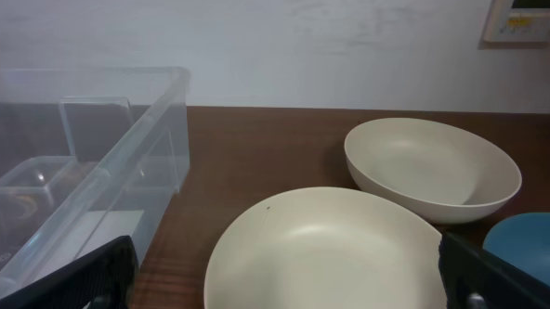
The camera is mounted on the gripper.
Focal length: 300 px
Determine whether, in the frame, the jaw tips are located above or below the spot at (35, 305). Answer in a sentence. The jaw tips appear above the spot at (35, 305) in the frame.
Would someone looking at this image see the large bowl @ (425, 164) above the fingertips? Yes.
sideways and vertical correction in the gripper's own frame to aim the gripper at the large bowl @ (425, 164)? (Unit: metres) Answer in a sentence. It's 0.210 m to the right and 0.143 m down in the gripper's frame.
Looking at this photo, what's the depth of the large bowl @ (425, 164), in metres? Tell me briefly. Close to 0.442 m.
